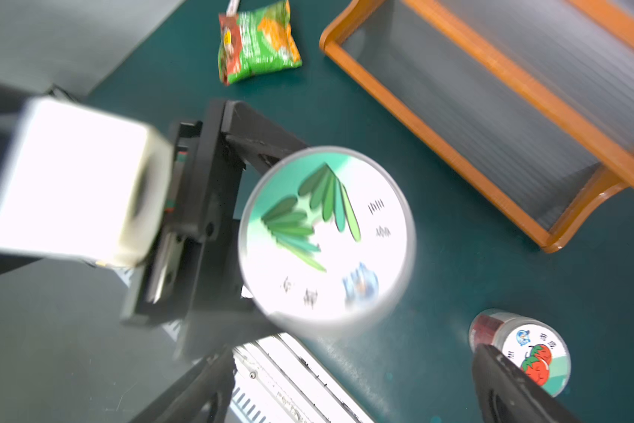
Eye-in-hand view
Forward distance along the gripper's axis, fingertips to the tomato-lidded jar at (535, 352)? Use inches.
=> 5.5 inches
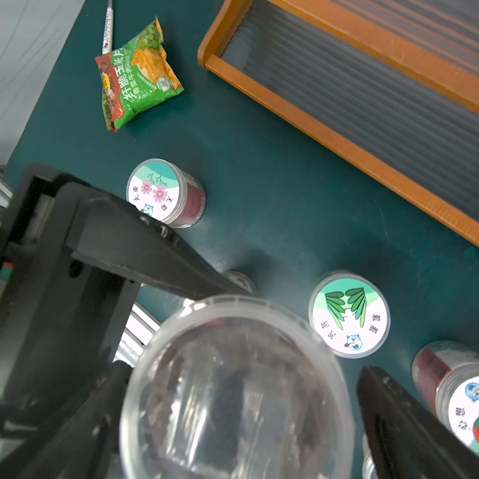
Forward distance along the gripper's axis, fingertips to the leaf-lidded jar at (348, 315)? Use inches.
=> 6.5 inches
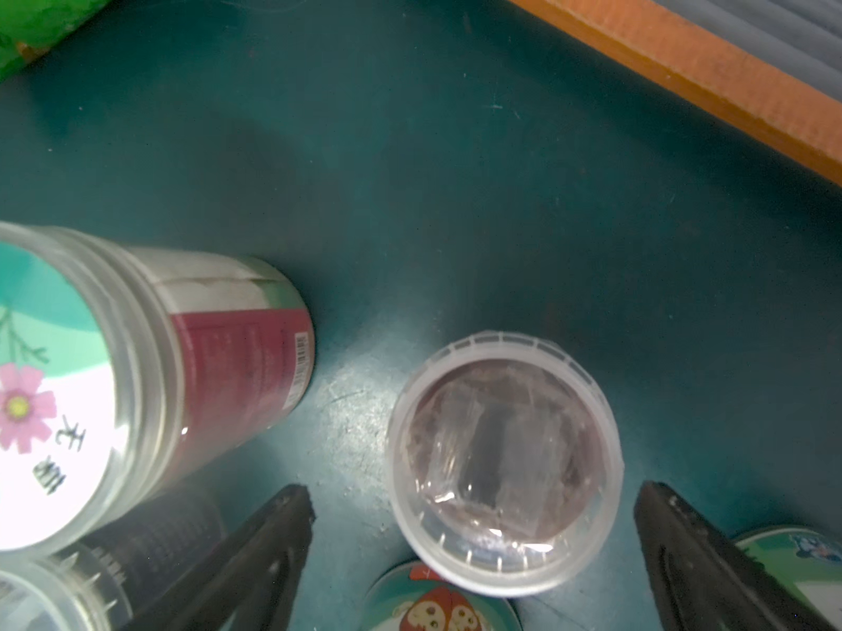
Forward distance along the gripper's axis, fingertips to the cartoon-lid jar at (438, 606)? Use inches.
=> 0.6 inches
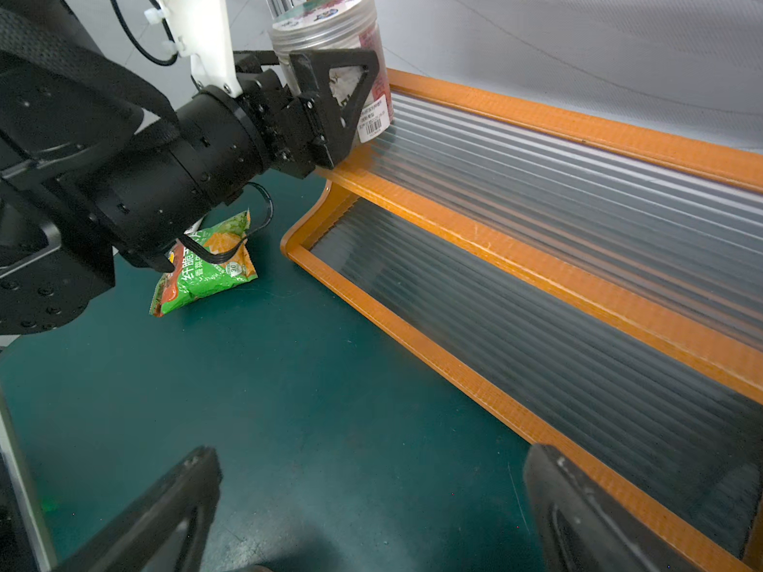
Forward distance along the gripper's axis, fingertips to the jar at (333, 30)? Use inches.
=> 8.5 inches
